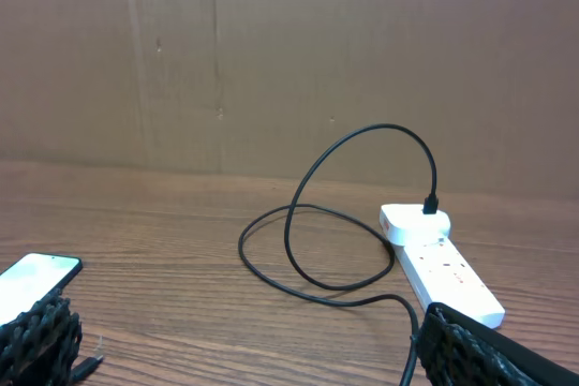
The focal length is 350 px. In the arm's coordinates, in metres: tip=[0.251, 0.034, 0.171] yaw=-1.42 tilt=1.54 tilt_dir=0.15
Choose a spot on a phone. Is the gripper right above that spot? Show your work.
Phone: at (41, 272)
Spot straight below the gripper: below the picture
Error right in the picture ~ -0.236 m
Error up in the picture ~ 0.230 m
Picture right, in the arm's axes = (cos(yaw), sin(yaw)) = (cos(-1.42), sin(-1.42)) = (0.150, -0.989)
Picture up, in the arm's axes = (-sin(yaw), cos(yaw)) = (0.989, 0.150)
Move = error right * picture right + error up * picture up = -0.236 * (0.150, -0.989) + 0.230 * (0.989, 0.150) = (0.192, 0.268) m
New position = tip + move = (0.251, 0.034) + (0.192, 0.268) = (0.443, 0.302) m
Length of the move = sqrt(0.192**2 + 0.268**2) = 0.330 m
Lined up (within 0.02 m)? 0.330 >= 0.02, so no
